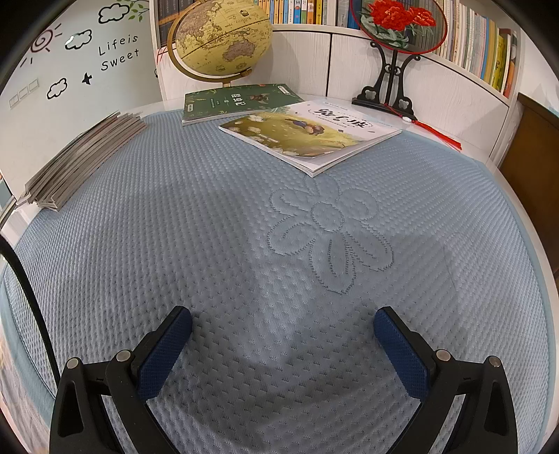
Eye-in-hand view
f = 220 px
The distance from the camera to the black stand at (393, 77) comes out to 30.1 cm.
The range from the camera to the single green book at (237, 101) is 31.6 cm.
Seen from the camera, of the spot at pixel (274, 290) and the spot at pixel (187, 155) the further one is the spot at pixel (187, 155).
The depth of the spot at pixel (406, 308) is 10.3 cm.
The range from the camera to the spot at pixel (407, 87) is 31.5 cm.
